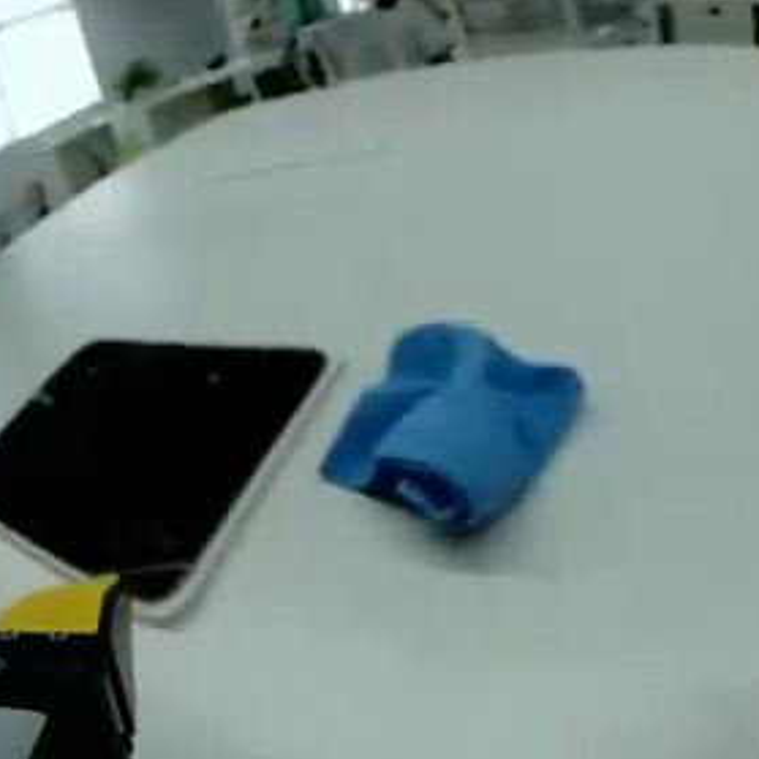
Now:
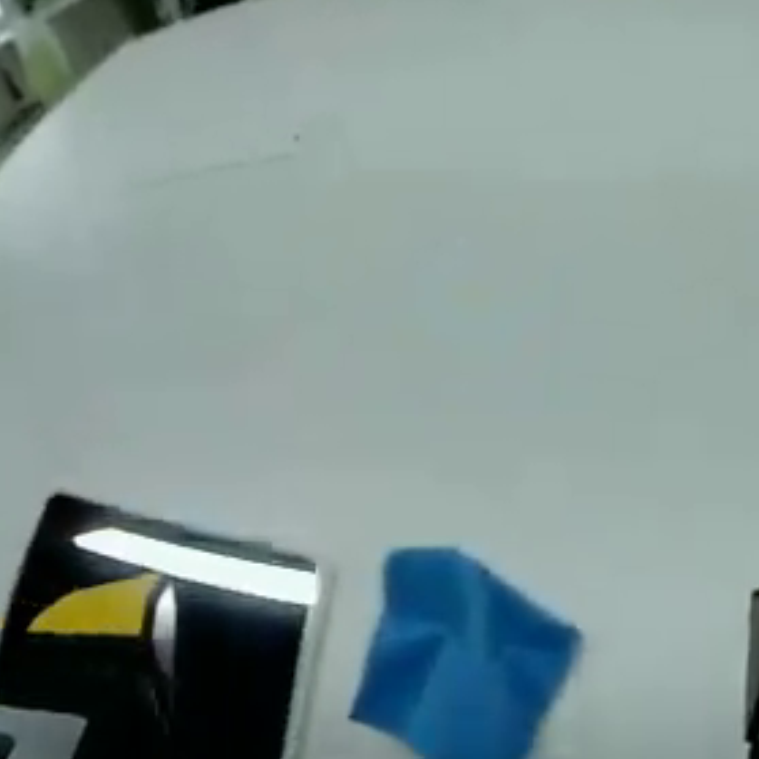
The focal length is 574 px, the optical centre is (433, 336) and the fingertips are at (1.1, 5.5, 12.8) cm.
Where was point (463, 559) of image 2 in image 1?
[467, 328]
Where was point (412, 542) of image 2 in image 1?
[418, 325]
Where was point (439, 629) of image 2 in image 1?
[430, 383]
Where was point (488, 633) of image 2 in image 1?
[484, 376]
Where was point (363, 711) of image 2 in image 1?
[333, 463]
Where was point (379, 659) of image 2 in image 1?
[361, 413]
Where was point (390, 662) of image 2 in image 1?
[372, 414]
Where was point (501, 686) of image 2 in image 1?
[493, 411]
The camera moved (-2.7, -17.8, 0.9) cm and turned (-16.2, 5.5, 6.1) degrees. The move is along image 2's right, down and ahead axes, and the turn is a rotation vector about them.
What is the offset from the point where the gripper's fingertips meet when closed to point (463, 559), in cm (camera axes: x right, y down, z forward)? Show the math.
In image 1: (467, 328)
Lens distortion: small
Without the rotation = (467, 328) rotated by (16.2, -5.5, -6.1) degrees = (402, 160)
Disparity in y = 160 − 559 = -399 px
Pixels from centre = 160 − 336 = -176 px
Depth = (focal length × move down − pixels from centre × move ahead) / disparity = (574 × (-17.8) − (-176) × 0.9) / (-399) = (-10217.2 − (-158.4)) / (-399) = -10058.8 / (-399) = 25.2 cm
Right of the camera ≈ 1.4 cm
Down from the camera ≈ 10.3 cm
From the fingertips = (right, down, depth) − fingertips = (1.4, 10.3, 25.2) − (1.1, 5.5, 12.8) = (0.3, 4.8, 12.4) cm
Would the fingertips close on that exact spot? no
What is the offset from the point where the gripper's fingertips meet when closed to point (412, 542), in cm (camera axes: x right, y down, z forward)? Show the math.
In image 1: (418, 325)
Lens distortion: small
Without the rotation = (418, 325) rotated by (16.2, -5.5, -6.1) degrees = (350, 162)
Disparity in y = 162 − 542 = -380 px
Pixels from centre = 162 − 336 = -174 px
Depth = (focal length × move down − pixels from centre × move ahead) / disparity = (574 × (-17.8) − (-174) × 0.9) / (-380) = (-10217.2 − (-156.6)) / (-380) = -10060.6 / (-380) = 26.5 cm
Right of the camera ≈ -1.0 cm
Down from the camera ≈ 10.0 cm
From the fingertips = (right, down, depth) − fingertips = (-1.0, 10.0, 26.5) − (1.1, 5.5, 12.8) = (-2.1, 4.5, 13.7) cm
Would the fingertips close on that exact spot? no
